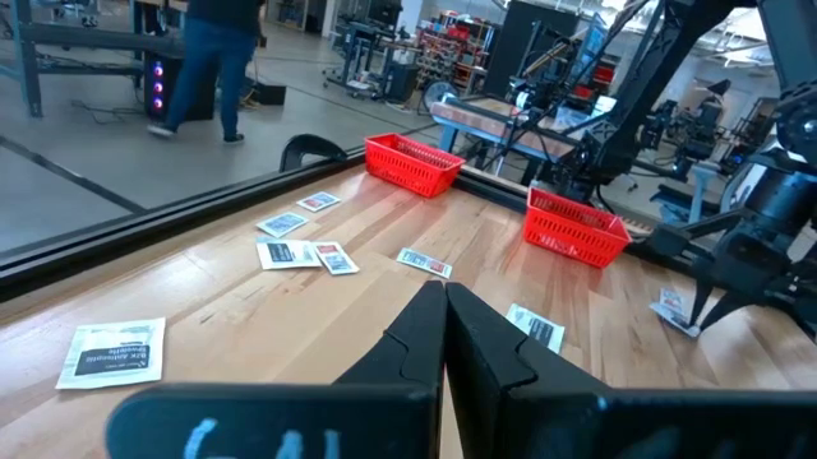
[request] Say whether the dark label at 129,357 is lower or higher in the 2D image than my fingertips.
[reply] lower
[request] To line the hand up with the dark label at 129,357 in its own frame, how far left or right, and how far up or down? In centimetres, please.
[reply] 19.0 to the left, 10.7 down
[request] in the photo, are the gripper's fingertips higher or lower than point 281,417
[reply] higher
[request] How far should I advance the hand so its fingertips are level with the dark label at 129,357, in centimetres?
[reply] 12.0
